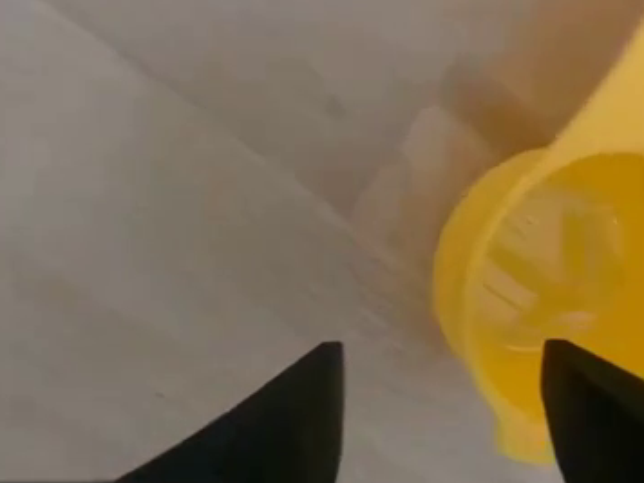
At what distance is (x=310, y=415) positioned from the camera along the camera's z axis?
0.254 ft

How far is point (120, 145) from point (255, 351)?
50mm

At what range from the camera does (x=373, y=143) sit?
124 mm

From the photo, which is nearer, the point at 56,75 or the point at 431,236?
the point at 56,75

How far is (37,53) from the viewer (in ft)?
0.360

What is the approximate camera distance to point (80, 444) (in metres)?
0.127

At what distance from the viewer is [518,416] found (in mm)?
111

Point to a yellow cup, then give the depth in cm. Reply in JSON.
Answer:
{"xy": [581, 288], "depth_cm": 12.8}

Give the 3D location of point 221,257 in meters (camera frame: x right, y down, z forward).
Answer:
(-0.020, 0.003, 0.124)

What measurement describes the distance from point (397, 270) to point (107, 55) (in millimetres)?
71

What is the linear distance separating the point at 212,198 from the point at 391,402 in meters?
0.064

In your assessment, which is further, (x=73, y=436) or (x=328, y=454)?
(x=73, y=436)

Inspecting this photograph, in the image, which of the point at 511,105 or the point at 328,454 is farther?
the point at 511,105

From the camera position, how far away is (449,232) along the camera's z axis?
0.127m

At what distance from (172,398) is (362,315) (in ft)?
0.147

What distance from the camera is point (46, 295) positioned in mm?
119

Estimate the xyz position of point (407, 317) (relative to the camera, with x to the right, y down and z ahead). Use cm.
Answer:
(2.0, 1.8, 13.5)

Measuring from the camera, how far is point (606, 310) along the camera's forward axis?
127mm
